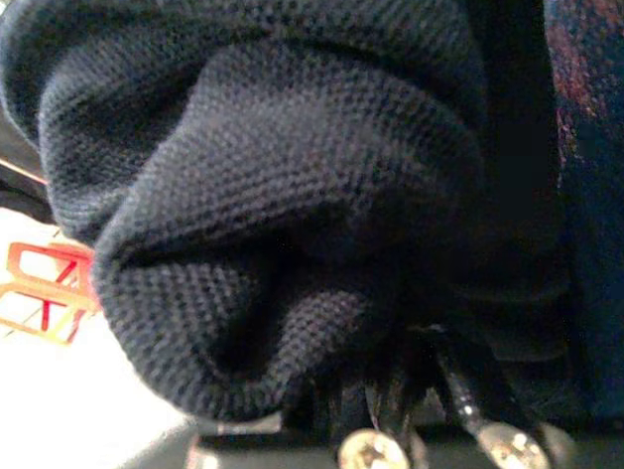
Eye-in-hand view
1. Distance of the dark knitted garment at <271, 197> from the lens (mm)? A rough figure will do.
47
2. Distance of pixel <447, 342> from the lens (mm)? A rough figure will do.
60
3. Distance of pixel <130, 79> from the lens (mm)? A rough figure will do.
51
